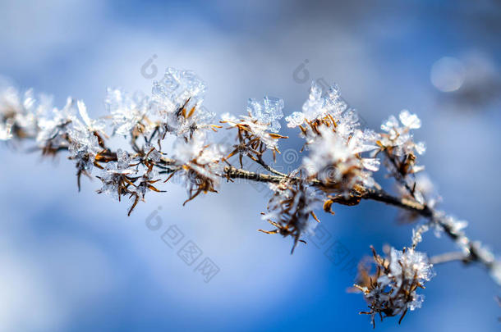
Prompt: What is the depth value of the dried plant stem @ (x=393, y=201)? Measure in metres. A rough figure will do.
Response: 0.05 meters.

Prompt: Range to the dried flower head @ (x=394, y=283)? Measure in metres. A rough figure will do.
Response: 0.05 meters.

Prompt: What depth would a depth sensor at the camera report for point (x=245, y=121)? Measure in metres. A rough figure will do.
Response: 0.05 meters.

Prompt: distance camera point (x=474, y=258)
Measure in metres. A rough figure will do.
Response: 0.05 meters.

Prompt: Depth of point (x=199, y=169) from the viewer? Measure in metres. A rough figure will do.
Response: 0.05 meters.

